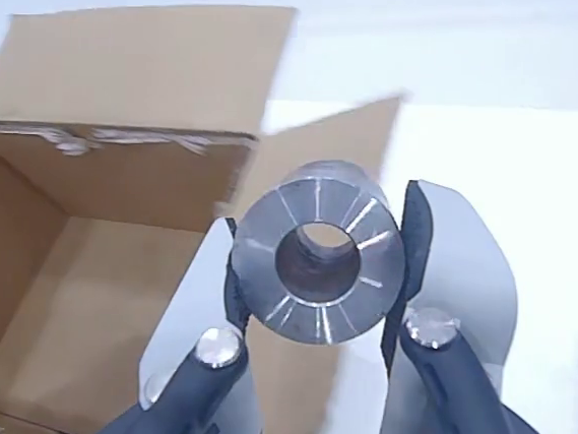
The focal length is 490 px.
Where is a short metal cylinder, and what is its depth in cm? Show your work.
Pixel: (325, 209)
Edges: (283, 181), (354, 337)
Apparent size = sqrt((354 - 283)^2 + (337 - 181)^2) = 171 px
Real size ≈ 3.9 cm
Depth = focal length * real size / apparent size = 490 * 3.9 / 171 = 11.2 cm
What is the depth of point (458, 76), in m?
1.429
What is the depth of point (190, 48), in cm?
39.6
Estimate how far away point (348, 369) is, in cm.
40.8
